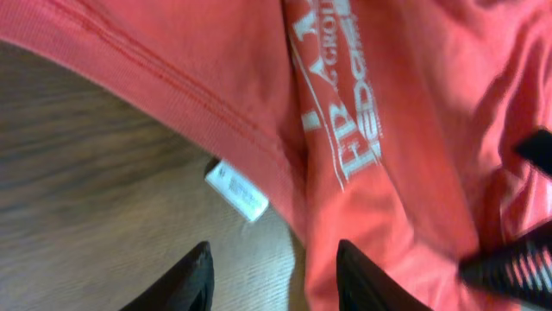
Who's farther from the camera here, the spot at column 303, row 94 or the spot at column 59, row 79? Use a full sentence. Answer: Measured from the camera, the farther of the spot at column 303, row 94 and the spot at column 59, row 79 is the spot at column 303, row 94.
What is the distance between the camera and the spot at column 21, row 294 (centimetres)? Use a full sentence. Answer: The picture puts the spot at column 21, row 294 at a depth of 10.0 centimetres.
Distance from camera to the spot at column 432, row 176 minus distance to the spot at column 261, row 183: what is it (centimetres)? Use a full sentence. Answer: From the camera, the spot at column 432, row 176 is more distant than the spot at column 261, row 183 by 6.0 centimetres.
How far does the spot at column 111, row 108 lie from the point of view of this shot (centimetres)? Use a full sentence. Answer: The distance from the camera to the spot at column 111, row 108 is 11.2 centimetres.
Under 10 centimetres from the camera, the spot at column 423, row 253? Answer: no
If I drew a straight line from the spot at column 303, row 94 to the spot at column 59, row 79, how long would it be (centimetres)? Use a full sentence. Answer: As the crow flies, the spot at column 303, row 94 to the spot at column 59, row 79 is 10.4 centimetres.
